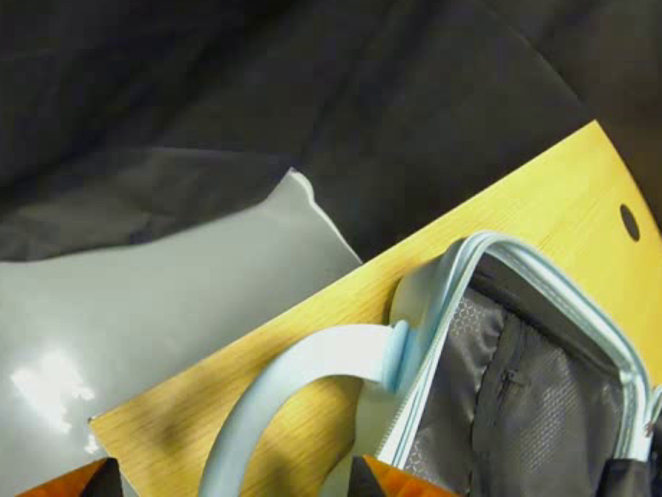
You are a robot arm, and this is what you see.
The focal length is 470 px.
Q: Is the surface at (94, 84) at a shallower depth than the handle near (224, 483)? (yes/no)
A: No.
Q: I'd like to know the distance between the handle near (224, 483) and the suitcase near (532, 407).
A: 7.5 inches.
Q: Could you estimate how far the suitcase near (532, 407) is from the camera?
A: 9.1 inches.
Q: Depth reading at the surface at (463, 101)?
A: 29.6 inches.
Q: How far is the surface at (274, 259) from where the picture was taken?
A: 40.6 inches.
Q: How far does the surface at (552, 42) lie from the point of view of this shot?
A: 22.9 inches.
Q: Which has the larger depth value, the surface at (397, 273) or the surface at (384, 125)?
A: The surface at (384, 125).
